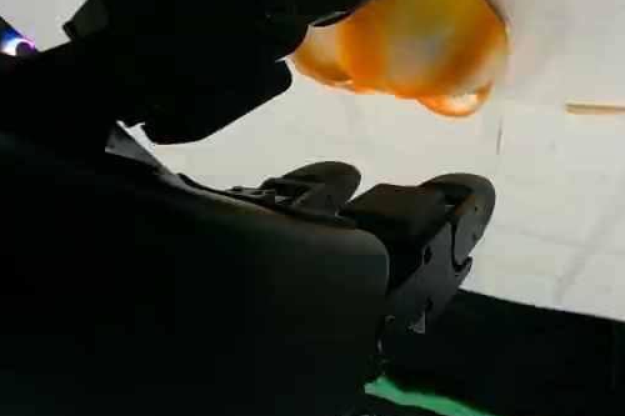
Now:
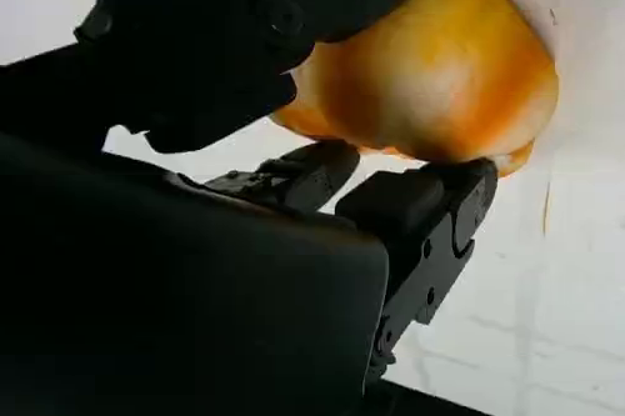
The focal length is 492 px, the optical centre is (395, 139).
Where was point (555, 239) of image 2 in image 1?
[506, 156]
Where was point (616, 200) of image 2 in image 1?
[548, 132]
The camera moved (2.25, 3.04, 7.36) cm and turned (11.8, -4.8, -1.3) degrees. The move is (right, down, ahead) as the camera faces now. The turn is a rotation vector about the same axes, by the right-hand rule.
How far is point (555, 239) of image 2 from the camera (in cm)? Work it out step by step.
In image 1: (506, 156)
Lens distortion: small
With the camera's turn undone = (506, 156) rotated by (-11.8, 4.8, 1.3) degrees = (553, 265)
Disparity in y = 265 - 239 = 26 px
Pixels from centre = 265 - 139 = 126 px
Depth = (focal length * move down - pixels from centre * move ahead) / disparity = (492 * 3.04 - 126 * 7.36) / 26 = (1495.68 - 927.36) / 26 = 568.32 / 26 = 21.9 cm
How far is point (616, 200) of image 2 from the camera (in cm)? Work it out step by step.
In image 1: (548, 132)
Lens distortion: small
With the camera's turn undone = (548, 132) rotated by (-11.8, 4.8, 1.3) degrees = (597, 240)
Disparity in y = 240 - 200 = 40 px
Pixels from centre = 240 - 139 = 101 px
Depth = (focal length * move down - pixels from centre * move ahead) / disparity = (492 * 3.04 - 101 * 7.36) / 40 = (1495.68 - 743.36) / 40 = 752.32 / 40 = 18.8 cm
